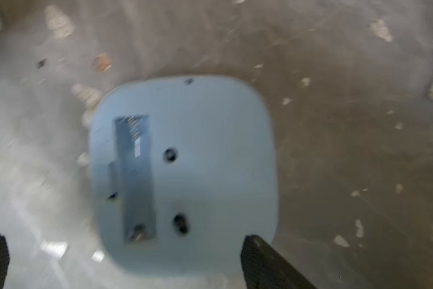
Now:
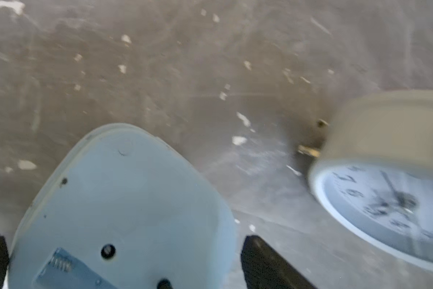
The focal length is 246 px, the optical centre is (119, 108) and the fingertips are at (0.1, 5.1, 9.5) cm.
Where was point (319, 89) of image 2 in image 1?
out of view
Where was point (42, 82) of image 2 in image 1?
[220, 63]
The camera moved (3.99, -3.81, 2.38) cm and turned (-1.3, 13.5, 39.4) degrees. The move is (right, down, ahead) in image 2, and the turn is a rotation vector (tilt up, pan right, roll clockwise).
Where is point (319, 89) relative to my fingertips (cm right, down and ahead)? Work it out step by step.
Same point in image 1: out of view, so can't triangulate
Depth: about 17.9 cm
Right of the camera = (x - centre x) * depth / focal length = (319 - 119) * 17.9 / 246 = 14.6 cm
Down from the camera = (y - centre y) * depth / focal length = (89 - 108) * 17.9 / 246 = -1.4 cm
Offset = (right, down, depth) - fingertips = (14.6, -1.4, 17.9) - (0.1, 5.1, 9.5) = (14.5, -6.5, 8.4) cm
Between the fingers? no
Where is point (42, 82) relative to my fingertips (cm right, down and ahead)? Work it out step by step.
Same point in image 1: (220, 63)
Lens distortion: small
Without the rotation = (220, 63) rotated by (1.3, -13.5, -39.4) degrees = (112, 27)
Disparity in x = 112 - 42 = 70 px
Pixels from centre = 112 - 119 = -7 px
Depth = (focal length * move right - pixels from centre * move ahead) / disparity = (246 * 3.99 - (-7) * 2.38) / 70 = (981.54 - (-16.66)) / 70 = 998.2 / 70 = 14.3 cm
Right of the camera = (x - centre x) * depth / focal length = (42 - 119) * 14.3 / 246 = -4.5 cm
Down from the camera = (y - centre y) * depth / focal length = (82 - 108) * 14.3 / 246 = -1.5 cm
Offset = (right, down, depth) - fingertips = (-4.5, -1.5, 14.3) - (0.1, 5.1, 9.5) = (-4.6, -6.6, 4.8) cm
Between the fingers? no
